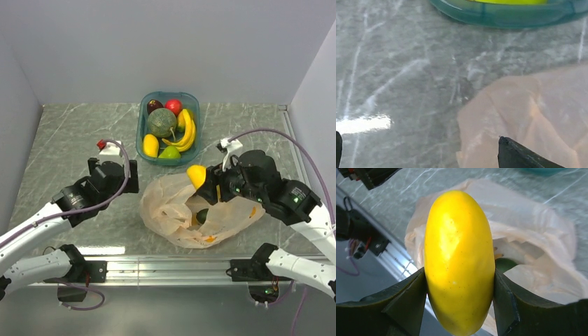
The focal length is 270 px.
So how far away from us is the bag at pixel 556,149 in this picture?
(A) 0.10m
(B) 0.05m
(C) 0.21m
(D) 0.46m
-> C
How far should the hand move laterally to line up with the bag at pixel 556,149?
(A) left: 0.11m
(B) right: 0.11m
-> B
